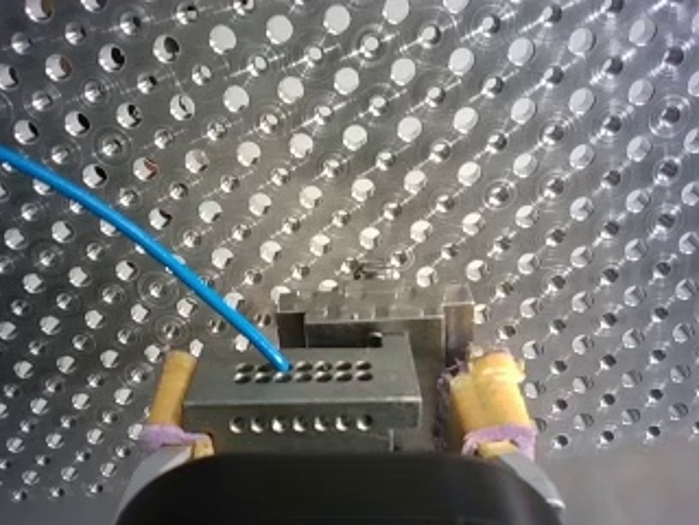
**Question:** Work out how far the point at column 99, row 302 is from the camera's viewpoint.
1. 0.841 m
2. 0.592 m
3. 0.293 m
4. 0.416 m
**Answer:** 3

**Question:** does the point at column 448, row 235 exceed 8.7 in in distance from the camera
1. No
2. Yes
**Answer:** 2

